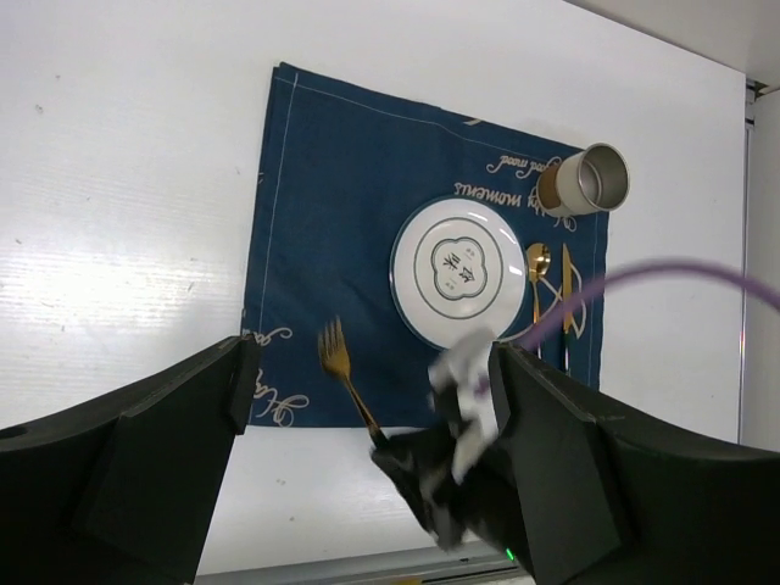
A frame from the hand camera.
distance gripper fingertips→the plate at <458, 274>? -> 41.6 cm.
